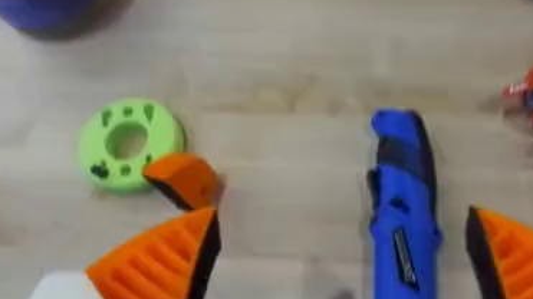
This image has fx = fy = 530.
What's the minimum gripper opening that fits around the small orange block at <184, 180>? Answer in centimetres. 4.1 cm
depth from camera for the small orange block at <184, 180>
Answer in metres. 0.393 m
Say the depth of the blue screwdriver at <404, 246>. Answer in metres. 0.387 m
